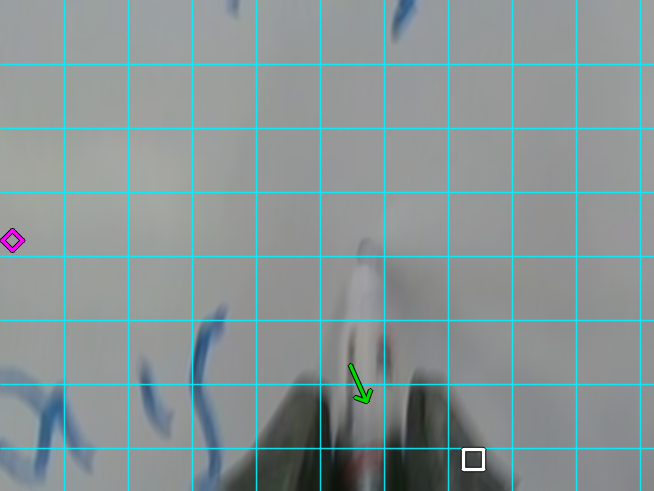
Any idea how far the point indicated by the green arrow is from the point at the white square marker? 0.035 m.
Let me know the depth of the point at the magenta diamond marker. 0.231 m.
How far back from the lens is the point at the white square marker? 0.110 m.
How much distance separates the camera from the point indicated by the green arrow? 0.143 m.
